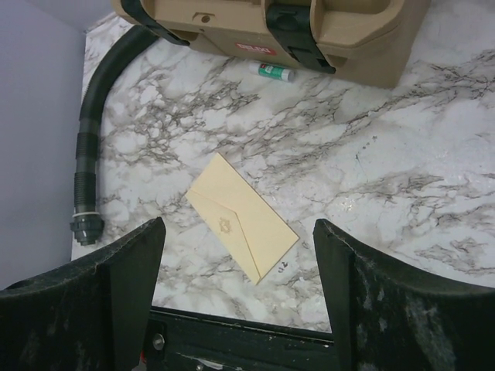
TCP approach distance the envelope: 7 inches
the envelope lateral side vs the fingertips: right
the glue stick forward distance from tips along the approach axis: 16 inches
